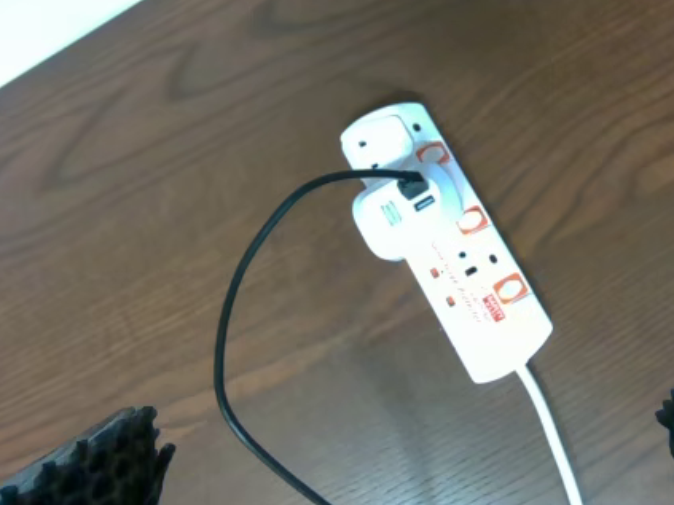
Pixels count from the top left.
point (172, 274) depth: 43.4 cm
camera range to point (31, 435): 45.1 cm
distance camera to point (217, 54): 44.5 cm
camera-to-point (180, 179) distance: 44.1 cm
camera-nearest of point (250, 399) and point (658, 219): point (658, 219)
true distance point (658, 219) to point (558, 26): 16.5 cm
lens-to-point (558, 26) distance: 37.7 cm
